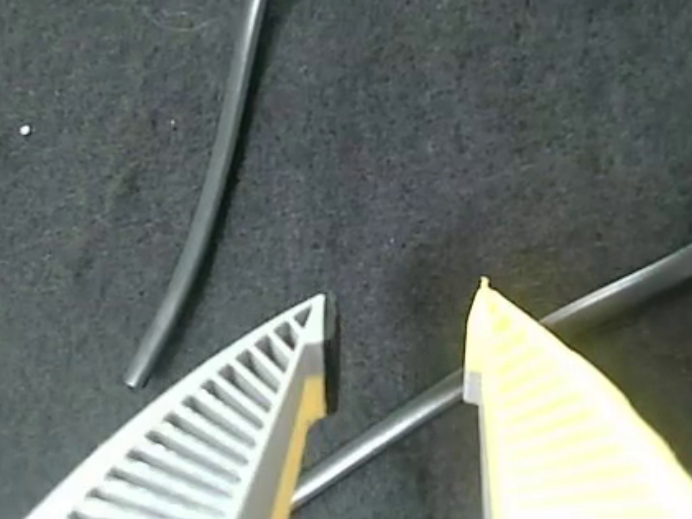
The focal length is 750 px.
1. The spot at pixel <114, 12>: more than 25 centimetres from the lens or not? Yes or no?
No.
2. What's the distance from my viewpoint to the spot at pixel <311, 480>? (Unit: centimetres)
Roughly 14.4 centimetres.
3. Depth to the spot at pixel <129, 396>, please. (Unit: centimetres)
Roughly 15.8 centimetres.
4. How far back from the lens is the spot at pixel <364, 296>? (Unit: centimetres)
Roughly 14.0 centimetres.
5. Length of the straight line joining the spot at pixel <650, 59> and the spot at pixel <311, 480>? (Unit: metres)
Roughly 0.096 metres.
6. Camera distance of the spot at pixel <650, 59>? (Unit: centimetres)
Roughly 12.1 centimetres.
